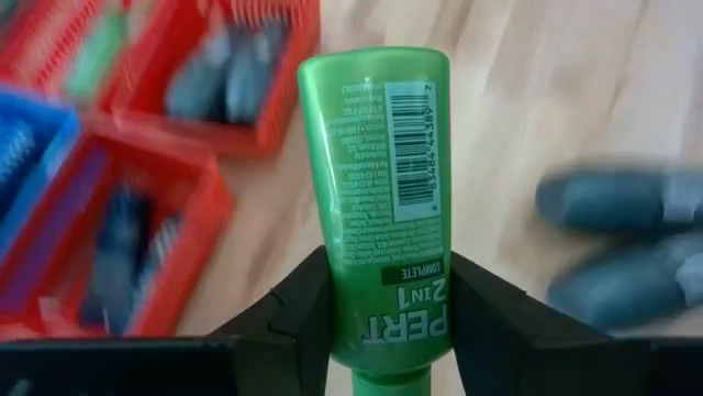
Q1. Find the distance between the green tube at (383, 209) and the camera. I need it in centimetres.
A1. The camera is 8.0 cm from the green tube at (383, 209).

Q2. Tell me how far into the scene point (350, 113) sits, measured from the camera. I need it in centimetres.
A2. The depth is 7.7 cm.

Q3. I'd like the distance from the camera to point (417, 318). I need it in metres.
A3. It's roughly 0.084 m from the lens.

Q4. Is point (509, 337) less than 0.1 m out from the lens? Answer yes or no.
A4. yes

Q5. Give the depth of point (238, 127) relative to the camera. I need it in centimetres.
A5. Looks like 26.4 cm.

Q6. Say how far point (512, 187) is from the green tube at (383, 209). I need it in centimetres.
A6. Around 18.8 cm.

